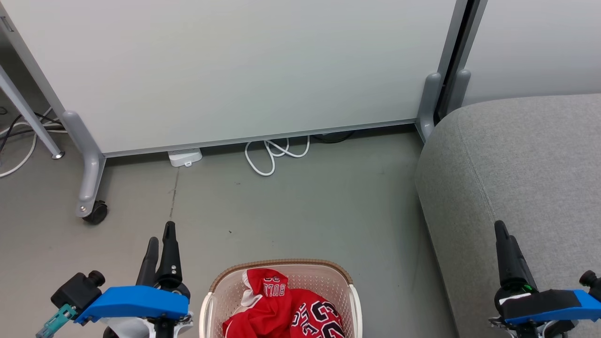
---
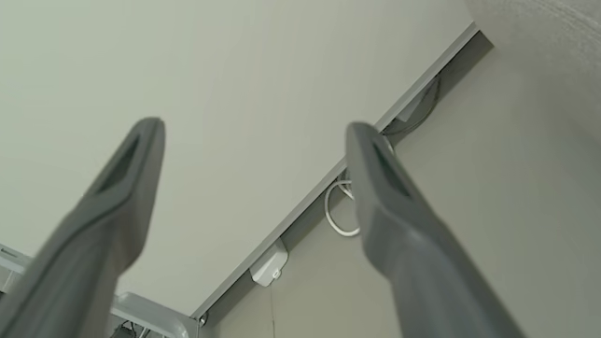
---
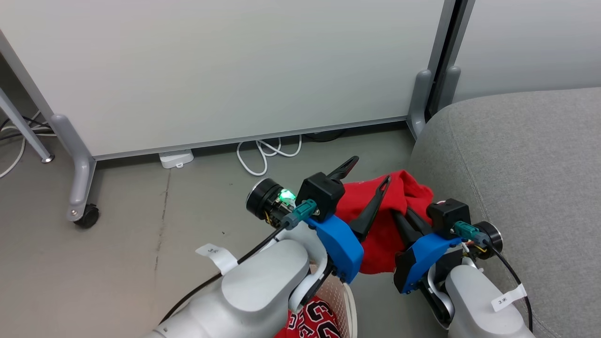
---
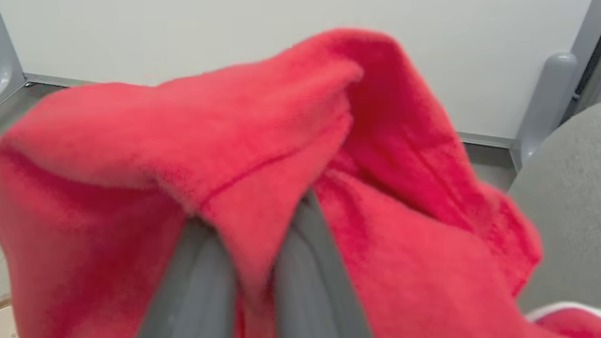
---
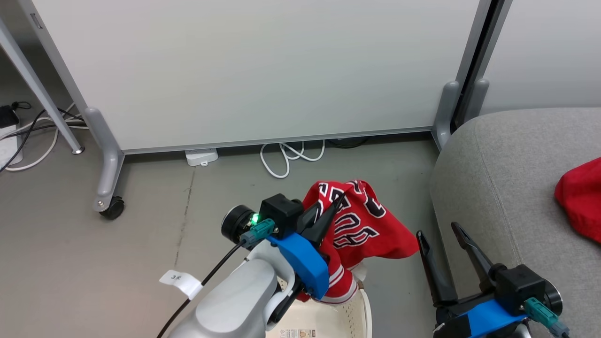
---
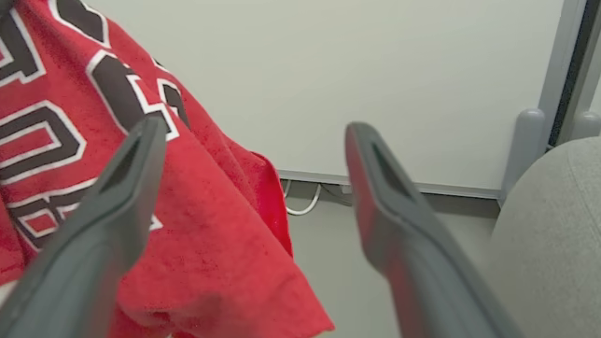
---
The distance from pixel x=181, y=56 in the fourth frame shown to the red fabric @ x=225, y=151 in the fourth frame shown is 72.7 cm.
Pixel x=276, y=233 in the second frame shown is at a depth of 96.0 cm.
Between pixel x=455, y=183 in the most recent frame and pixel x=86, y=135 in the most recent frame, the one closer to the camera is pixel x=86, y=135 in the most recent frame.
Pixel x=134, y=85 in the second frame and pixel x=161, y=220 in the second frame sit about 29.0 cm from each other.
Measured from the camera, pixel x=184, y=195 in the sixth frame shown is 14.6 cm away.
